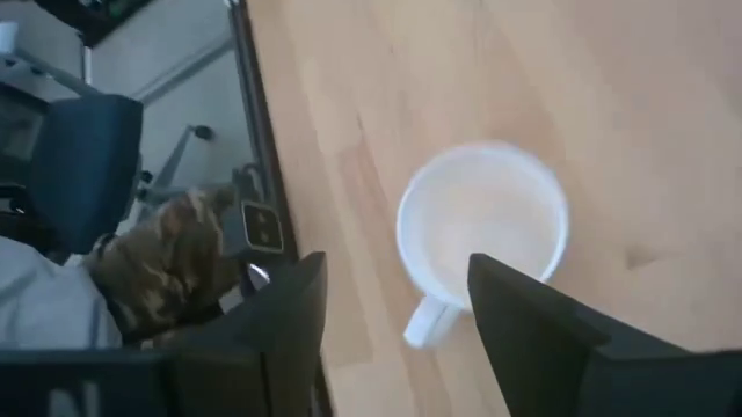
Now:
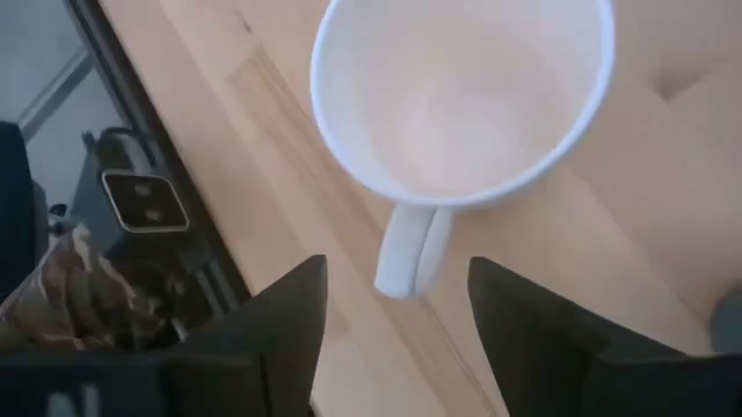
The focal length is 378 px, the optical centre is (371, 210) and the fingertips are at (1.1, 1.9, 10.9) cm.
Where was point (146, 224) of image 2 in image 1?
[260, 243]
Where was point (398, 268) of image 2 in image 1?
[419, 330]
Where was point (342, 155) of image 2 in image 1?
[404, 257]
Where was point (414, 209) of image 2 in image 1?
[435, 301]
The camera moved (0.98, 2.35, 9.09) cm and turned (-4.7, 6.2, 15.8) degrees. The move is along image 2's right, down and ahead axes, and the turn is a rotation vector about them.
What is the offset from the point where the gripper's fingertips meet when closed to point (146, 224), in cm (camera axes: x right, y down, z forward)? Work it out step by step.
Match in image 1: (260, 243)
Lens distortion: small
Corrected for the turn = (260, 243) rotated by (4.7, -6.2, -15.8) degrees = (225, 248)
Shift in x = 225 − 146 = 79 px
Pixels from centre = 225 − 371 = -146 px
Depth = (focal length × move right − pixels from centre × move ahead) / shift = (378 × 0.98 − (-146) × 9.09) / 79 = (370.44 − (-1327.14)) / 79 = 1697.58 / 79 = 21.5 cm
Right of the camera = (x − centre x) × depth / focal length = (146 − 371) × 21.5 / 378 = -12.8 cm
Down from the camera = (y − centre y) × depth / focal length = (224 − 210) × 21.5 / 378 = 0.8 cm
From the fingertips = (right, down, depth) − fingertips = (-12.8, 0.8, 21.5) − (1.1, 1.9, 10.9) = (-13.9, -1.1, 10.6) cm
Is that point where the fingertips would close? no
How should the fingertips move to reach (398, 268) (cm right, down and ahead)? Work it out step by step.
Match in image 1: (419, 330)
Lens distortion: small, but there's too little parallax to triangulate reliably
Depth ≈ 12.2 cm
Right of the camera = (x − centre x) × depth / focal length = (398 − 371) × 12.2 / 378 = 0.9 cm
Down from the camera = (y − centre y) × depth / focal length = (268 − 210) × 12.2 / 378 = 1.9 cm
From the fingertips = (right, down, depth) − fingertips = (0.9, 1.9, 12.2) − (1.1, 1.9, 10.9) = (-0.2, 0.0, 1.3) cm
Is that point where the fingertips would close? maybe
